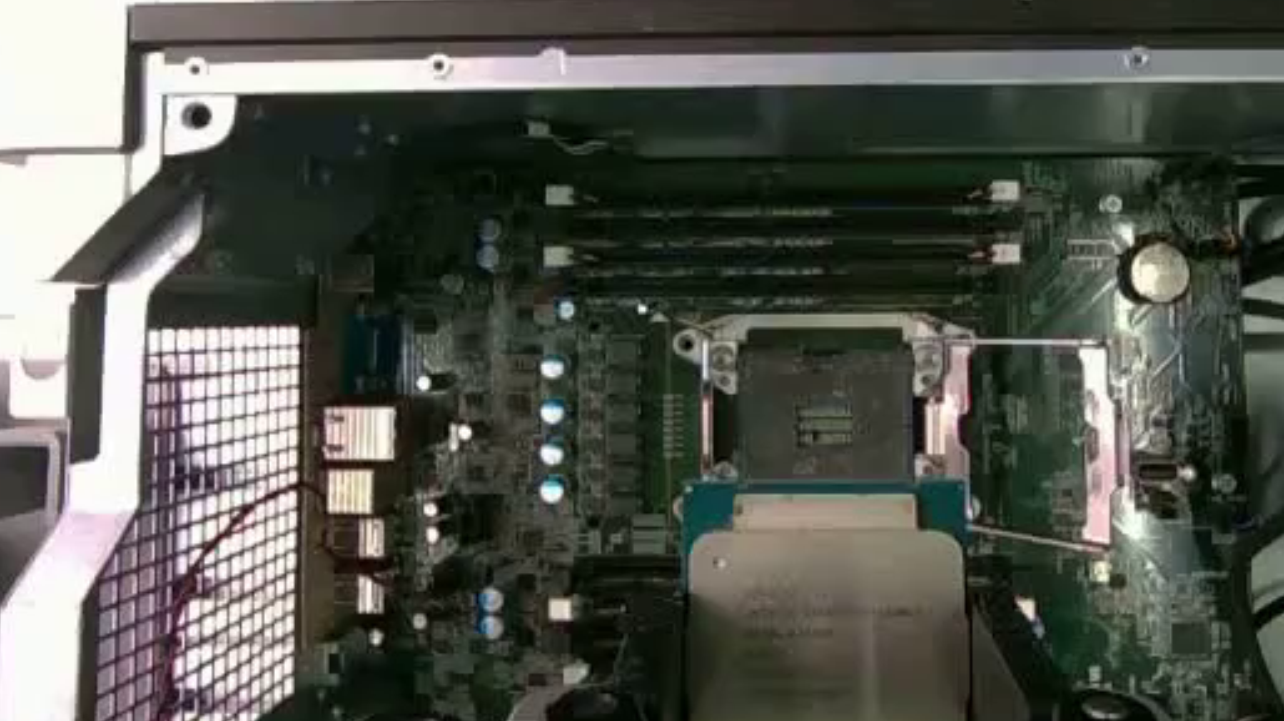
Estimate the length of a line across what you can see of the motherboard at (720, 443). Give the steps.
Real size ≈ 30.0 cm
Endpoints: (325, 441), (1245, 447)
Apparent size = √((1245 − 325)² + (447 − 441)²) = 920 px
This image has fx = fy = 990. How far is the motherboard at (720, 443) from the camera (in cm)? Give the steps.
Depth = focal length × real size / apparent size = 990 × 30.0 / 920 = 32.3 cm
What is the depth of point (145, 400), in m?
0.213
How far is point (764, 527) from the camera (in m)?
0.155
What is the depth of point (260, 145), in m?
0.229
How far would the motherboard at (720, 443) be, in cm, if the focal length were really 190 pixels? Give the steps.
Depth = focal length × real size / apparent size = 190 × 30.0 / 920 = 6.2 cm
